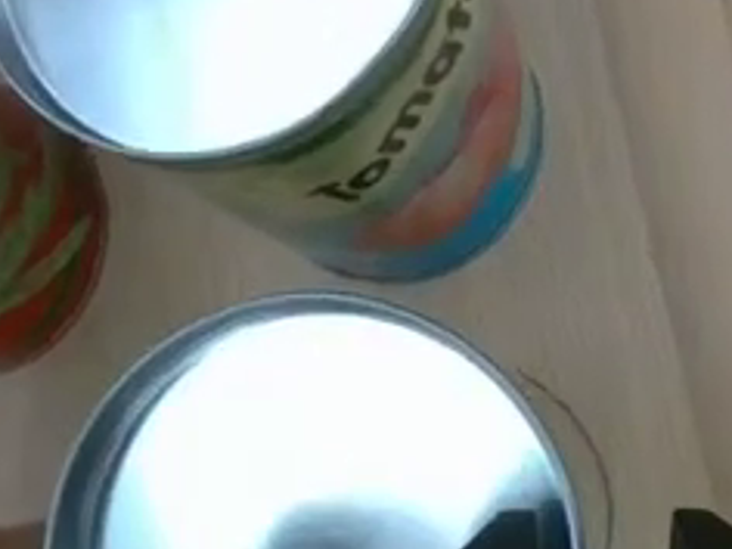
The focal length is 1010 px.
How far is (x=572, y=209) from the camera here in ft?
0.848

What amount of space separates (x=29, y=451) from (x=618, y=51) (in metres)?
0.177

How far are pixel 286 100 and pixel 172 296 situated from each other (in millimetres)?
115

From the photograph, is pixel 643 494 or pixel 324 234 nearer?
pixel 324 234

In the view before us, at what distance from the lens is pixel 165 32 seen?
0.463ft

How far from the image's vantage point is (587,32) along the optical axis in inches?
10.43

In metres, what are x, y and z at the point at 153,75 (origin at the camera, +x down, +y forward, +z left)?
(-0.026, 0.140, 0.027)

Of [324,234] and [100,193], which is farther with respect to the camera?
[100,193]

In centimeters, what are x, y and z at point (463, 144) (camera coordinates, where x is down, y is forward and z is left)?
(-2.2, 17.3, -1.7)

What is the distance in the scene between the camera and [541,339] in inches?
9.95

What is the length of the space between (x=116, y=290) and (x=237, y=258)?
0.032m

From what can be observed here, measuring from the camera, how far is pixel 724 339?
0.244m

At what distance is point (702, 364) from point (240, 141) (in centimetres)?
15.4

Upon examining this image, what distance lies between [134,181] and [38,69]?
108mm

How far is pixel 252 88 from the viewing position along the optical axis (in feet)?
0.446

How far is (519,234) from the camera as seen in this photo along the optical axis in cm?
26.0

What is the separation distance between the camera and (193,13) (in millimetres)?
141

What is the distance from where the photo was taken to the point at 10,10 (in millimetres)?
147

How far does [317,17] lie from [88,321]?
0.134 metres

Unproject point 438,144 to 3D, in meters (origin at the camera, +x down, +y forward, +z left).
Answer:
(-0.021, 0.164, -0.012)

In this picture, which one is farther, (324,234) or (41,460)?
(41,460)
